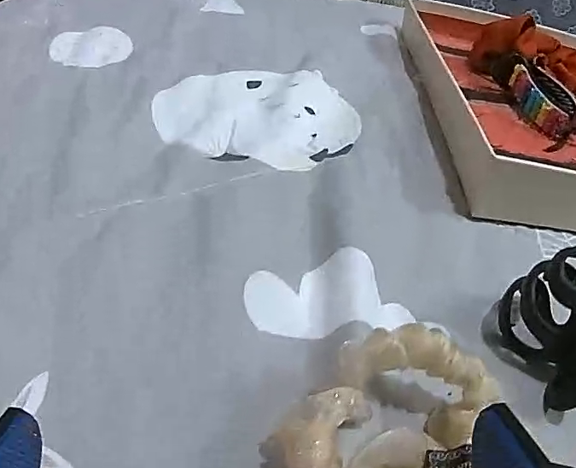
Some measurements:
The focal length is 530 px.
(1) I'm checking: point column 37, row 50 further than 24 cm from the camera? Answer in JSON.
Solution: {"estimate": true}
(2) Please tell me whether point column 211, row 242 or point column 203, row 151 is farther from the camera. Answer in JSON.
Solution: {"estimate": "point column 203, row 151"}
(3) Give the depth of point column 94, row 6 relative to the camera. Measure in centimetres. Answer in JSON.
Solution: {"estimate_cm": 40}
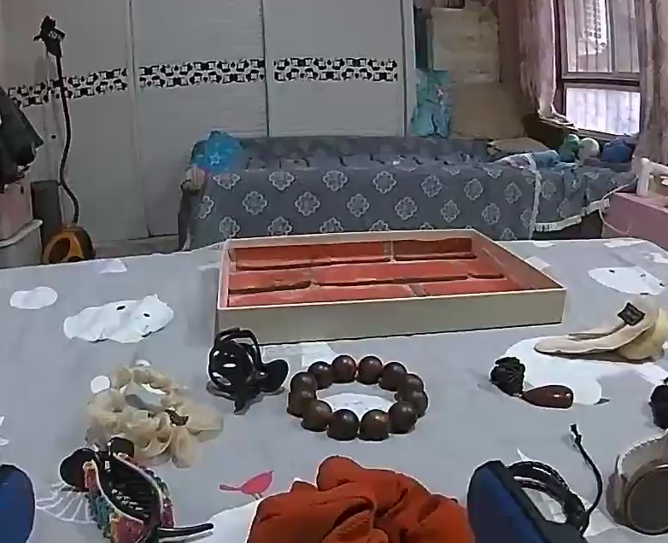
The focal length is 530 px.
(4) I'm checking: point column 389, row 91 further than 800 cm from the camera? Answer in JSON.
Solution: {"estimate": false}
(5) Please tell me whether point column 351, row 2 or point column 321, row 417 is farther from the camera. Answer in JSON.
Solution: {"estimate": "point column 351, row 2"}
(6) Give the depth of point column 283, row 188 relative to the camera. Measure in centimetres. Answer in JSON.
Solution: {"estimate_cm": 177}
